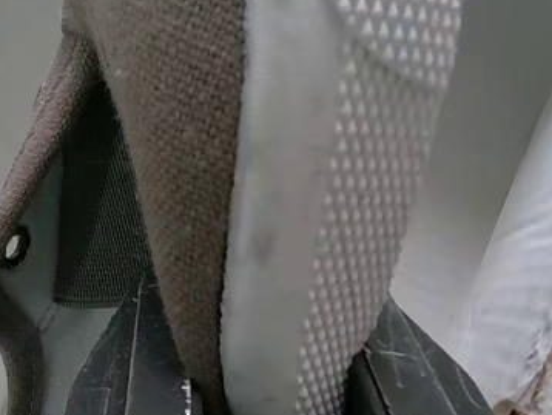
real distance the point at (48, 202) to the point at (130, 130) = 4.2 cm
real distance the point at (286, 119) to the point at (14, 269) = 5.9 cm
real distance the point at (136, 317) to the point at (8, 209) = 3.0 cm
the point at (136, 317) depth (from camera) = 7.0 cm
the point at (48, 202) camera range = 9.5 cm
